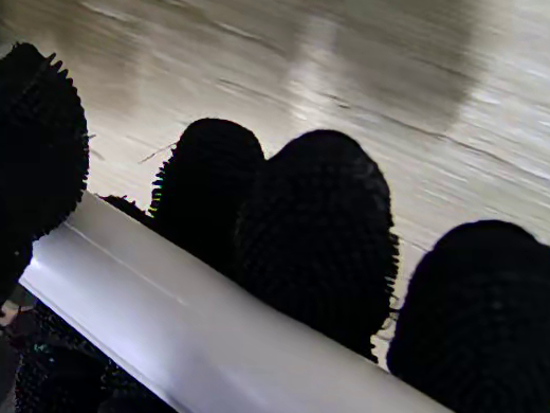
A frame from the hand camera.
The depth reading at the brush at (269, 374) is 8.6 centimetres.
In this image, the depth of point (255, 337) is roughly 8.9 centimetres.
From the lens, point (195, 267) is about 9.8 centimetres away.
